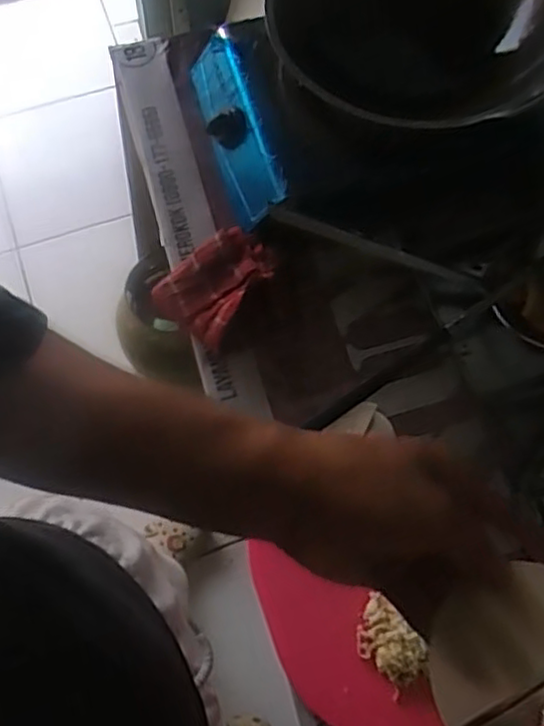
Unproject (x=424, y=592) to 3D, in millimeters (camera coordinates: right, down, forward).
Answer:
(71, 107, 335)

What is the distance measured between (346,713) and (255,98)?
679 mm

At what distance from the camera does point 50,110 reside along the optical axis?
177.4 centimetres

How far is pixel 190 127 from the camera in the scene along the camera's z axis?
88.1 cm

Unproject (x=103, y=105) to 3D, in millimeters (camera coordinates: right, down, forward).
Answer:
(-456, -698, 1768)

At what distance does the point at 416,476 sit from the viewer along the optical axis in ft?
1.037

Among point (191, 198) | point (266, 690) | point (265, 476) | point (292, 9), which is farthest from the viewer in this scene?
point (266, 690)

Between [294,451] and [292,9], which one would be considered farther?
[292,9]

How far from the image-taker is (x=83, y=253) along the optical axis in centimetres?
166.4

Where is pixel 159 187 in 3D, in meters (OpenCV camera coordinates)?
(-0.148, -0.231, 0.872)

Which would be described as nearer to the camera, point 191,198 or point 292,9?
point 292,9

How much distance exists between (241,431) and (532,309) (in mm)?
576

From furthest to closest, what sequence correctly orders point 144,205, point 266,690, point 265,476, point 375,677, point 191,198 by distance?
point 266,690, point 144,205, point 191,198, point 375,677, point 265,476

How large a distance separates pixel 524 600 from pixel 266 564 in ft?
1.422

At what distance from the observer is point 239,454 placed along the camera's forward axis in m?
0.324

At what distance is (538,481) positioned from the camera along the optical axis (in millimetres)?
766

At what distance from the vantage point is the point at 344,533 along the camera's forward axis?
319 mm

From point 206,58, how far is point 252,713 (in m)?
1.126

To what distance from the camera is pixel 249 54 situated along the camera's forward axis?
81.7cm

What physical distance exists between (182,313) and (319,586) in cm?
33.3

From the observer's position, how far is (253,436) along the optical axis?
12.78 inches

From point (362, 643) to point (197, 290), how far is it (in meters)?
0.414

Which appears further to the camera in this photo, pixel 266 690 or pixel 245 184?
pixel 266 690
